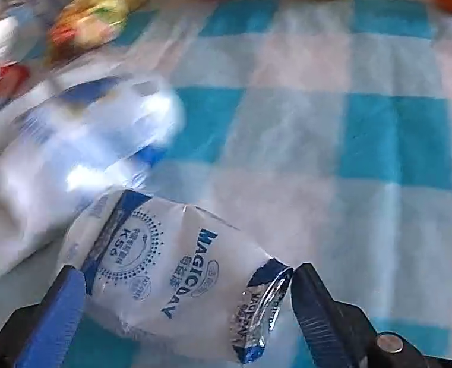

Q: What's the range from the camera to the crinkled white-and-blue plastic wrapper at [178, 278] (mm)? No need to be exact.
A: 113 mm.
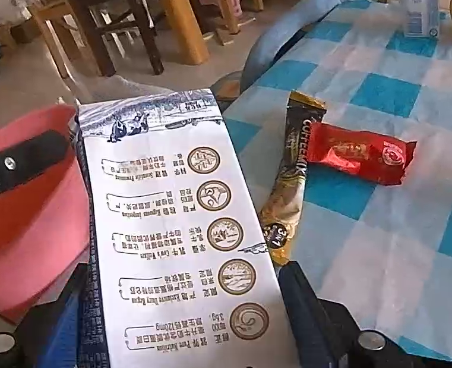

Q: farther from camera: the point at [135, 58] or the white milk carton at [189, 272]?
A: The point at [135, 58].
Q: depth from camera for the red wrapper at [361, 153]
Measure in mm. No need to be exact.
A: 228 mm.
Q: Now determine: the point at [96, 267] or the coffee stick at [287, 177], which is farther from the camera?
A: The coffee stick at [287, 177].
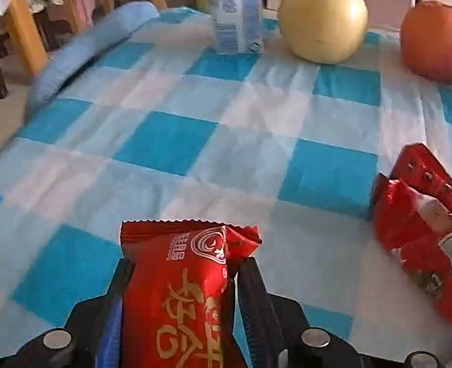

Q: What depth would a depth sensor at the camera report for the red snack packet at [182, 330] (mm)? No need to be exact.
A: 88 mm.
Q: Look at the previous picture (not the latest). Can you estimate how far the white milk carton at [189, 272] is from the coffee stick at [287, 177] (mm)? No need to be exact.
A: 154 mm.
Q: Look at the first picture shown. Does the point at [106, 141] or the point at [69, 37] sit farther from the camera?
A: The point at [69, 37].
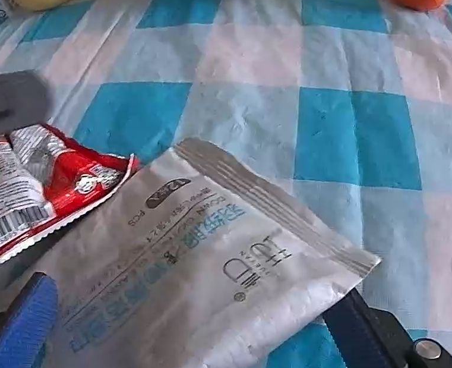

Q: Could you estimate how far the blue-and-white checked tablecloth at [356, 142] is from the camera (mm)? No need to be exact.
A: 155 mm.
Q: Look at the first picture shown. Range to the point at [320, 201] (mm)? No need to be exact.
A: 150 mm.
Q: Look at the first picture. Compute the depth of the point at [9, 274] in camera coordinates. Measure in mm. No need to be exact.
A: 168 mm.
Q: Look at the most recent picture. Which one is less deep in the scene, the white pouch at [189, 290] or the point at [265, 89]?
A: The white pouch at [189, 290].
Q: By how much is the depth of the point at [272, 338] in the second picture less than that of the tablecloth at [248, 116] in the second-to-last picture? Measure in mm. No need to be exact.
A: 158 mm.
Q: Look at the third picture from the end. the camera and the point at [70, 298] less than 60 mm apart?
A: No.
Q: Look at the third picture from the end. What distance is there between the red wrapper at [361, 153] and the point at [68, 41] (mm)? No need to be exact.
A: 2195 mm.
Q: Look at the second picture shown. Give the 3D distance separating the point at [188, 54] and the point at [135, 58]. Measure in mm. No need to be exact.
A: 394 mm.
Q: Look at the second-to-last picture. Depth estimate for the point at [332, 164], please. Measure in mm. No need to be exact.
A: 221 mm.
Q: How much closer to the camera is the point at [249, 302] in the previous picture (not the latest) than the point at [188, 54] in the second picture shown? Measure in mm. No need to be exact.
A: 1335 mm.
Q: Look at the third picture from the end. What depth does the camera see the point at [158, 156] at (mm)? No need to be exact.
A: 126 mm.
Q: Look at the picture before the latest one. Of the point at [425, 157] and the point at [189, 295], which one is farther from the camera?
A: The point at [425, 157].
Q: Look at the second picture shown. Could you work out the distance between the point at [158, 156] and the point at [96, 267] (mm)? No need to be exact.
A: 44 mm.
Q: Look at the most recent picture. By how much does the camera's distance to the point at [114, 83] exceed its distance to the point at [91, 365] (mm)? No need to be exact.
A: 97 mm.
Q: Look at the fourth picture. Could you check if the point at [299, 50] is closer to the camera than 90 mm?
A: No.
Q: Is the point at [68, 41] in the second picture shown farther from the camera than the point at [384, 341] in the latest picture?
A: Yes.
